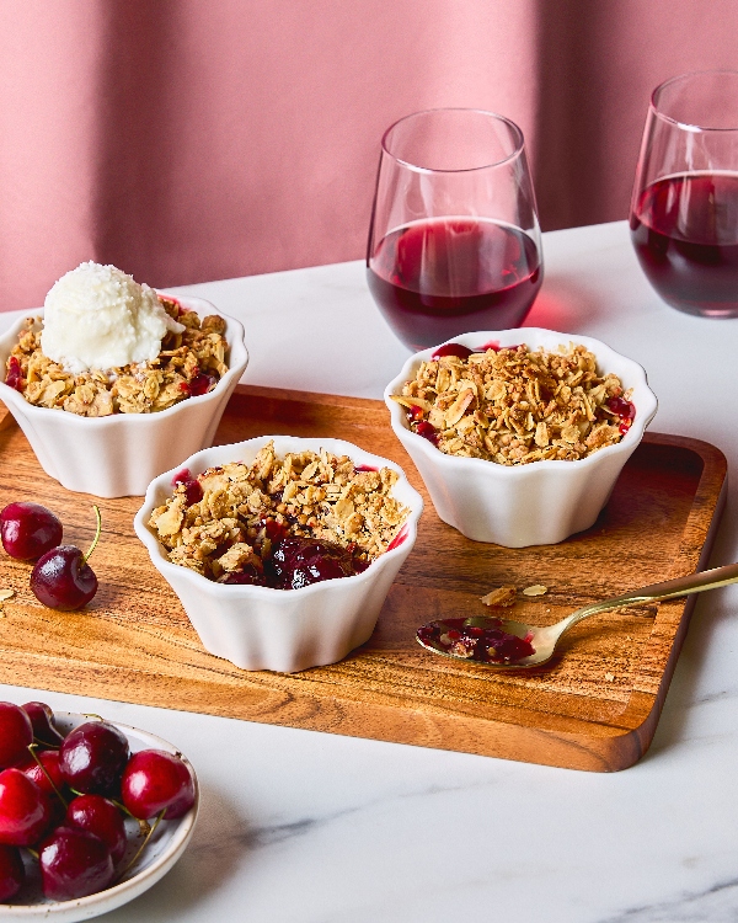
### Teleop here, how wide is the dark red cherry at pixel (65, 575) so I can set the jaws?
2.5 centimetres

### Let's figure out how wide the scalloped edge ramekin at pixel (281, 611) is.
8.7 centimetres

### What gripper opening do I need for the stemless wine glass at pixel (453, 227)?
7.5 centimetres

